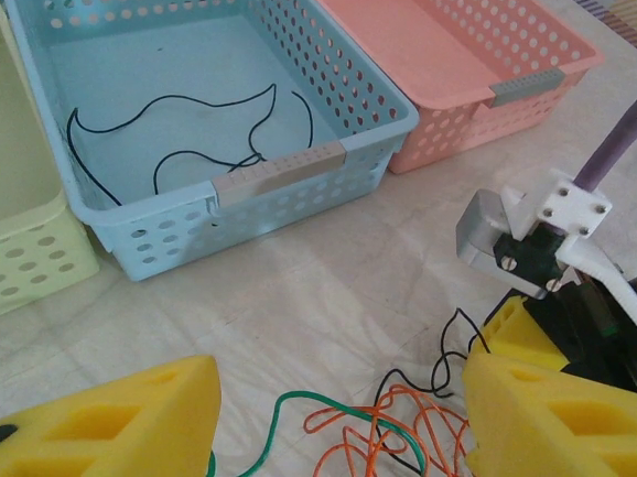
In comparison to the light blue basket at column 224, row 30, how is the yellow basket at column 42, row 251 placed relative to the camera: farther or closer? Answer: closer
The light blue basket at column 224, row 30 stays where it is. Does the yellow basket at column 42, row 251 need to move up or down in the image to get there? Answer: up
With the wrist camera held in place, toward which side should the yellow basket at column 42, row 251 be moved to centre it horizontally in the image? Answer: right
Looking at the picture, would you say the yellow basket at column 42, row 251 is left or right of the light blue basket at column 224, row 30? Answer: left
